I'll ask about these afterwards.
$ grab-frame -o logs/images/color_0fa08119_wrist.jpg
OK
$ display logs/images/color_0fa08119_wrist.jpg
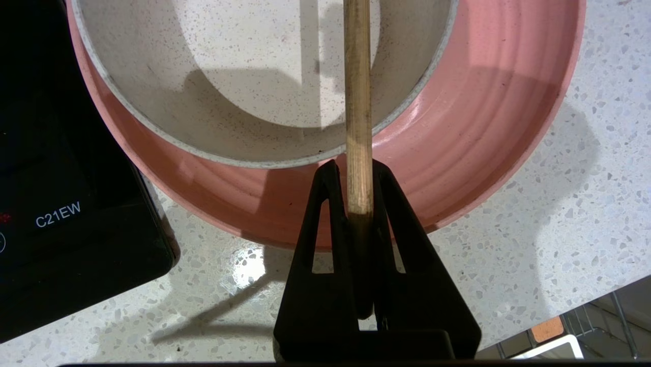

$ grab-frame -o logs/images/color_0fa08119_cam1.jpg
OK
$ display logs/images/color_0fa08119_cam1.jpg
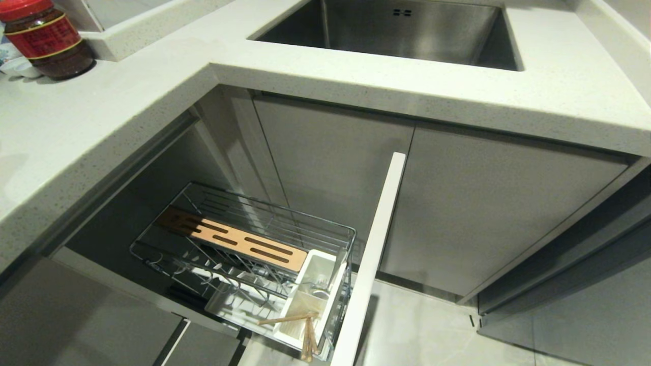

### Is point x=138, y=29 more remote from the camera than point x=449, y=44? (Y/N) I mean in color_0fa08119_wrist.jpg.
N

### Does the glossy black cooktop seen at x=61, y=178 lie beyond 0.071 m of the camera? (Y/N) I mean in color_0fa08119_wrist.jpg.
Y

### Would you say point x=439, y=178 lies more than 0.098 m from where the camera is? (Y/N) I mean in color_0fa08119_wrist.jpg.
Y

